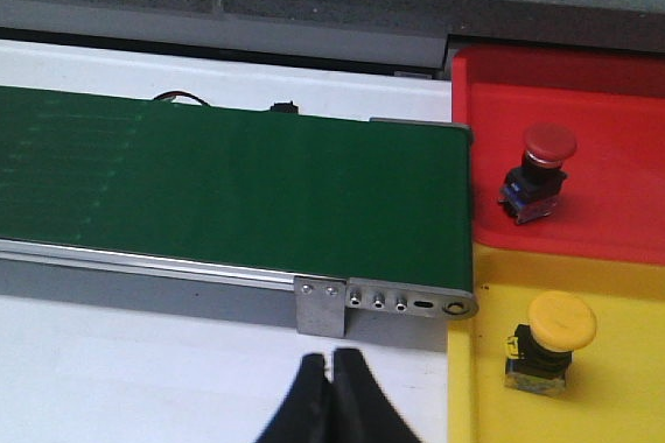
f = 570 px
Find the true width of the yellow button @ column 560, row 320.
4 centimetres or so.
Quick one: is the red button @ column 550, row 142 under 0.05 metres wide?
Yes.
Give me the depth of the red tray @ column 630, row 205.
It's roughly 48 centimetres from the lens.
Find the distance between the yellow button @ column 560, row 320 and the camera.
Approximately 33 centimetres.
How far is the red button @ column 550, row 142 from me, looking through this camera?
The camera is 42 centimetres from the red button @ column 550, row 142.
